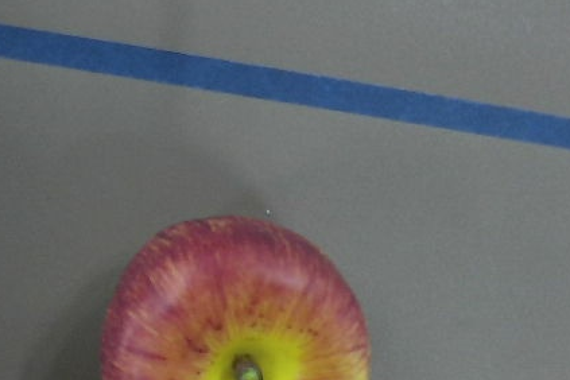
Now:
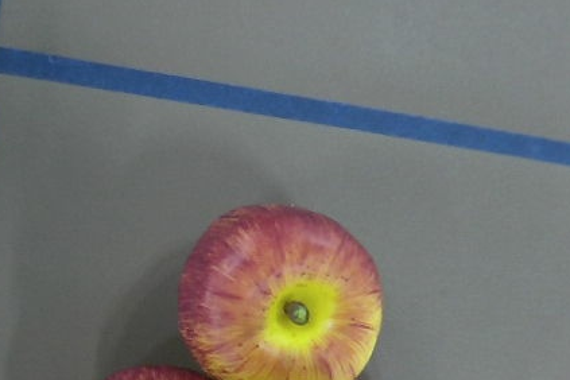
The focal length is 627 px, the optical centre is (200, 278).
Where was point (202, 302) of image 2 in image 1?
moved
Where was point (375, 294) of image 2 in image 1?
moved
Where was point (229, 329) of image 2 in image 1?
moved
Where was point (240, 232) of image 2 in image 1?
moved
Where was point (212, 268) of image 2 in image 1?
moved
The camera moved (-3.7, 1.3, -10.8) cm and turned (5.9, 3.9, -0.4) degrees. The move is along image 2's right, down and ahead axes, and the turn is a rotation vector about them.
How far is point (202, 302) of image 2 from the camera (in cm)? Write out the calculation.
Match in image 1: it moved, so can't triangulate
Depth ≈ 21.9 cm
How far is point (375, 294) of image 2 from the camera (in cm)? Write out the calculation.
Match in image 1: it moved, so can't triangulate
Depth ≈ 22.3 cm
